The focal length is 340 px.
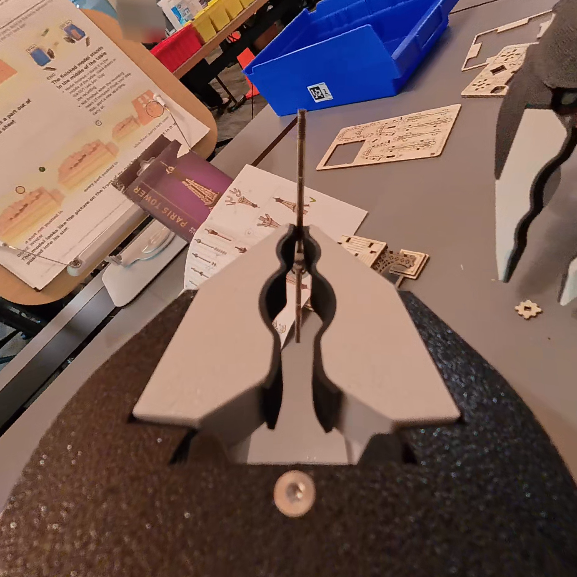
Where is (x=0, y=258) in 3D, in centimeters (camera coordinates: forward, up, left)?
(38.1, 3.6, 32.0)

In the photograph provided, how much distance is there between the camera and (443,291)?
0.253m

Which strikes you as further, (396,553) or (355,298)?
(355,298)

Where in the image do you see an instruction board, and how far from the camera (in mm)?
(6,80), 381 mm

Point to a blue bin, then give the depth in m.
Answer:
[356,36], 0.401 m

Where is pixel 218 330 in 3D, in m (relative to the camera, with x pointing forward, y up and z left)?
(0.085, -0.010, 0.017)

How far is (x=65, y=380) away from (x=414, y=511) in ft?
1.731

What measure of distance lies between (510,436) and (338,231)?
292mm

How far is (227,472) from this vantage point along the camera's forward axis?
0.055 m

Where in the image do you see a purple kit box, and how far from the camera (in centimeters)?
(178, 192), 39.7 centimeters

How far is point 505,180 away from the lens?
0.629 feet

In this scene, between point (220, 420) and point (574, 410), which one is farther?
point (574, 410)

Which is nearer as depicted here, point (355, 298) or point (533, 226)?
point (355, 298)

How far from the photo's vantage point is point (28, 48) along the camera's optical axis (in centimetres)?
38.7

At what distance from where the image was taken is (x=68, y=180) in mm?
401

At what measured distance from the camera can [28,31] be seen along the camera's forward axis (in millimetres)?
387

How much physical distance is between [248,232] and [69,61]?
12.43 inches

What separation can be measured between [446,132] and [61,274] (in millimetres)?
465

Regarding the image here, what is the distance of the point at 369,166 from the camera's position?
39.1cm

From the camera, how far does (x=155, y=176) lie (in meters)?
0.402
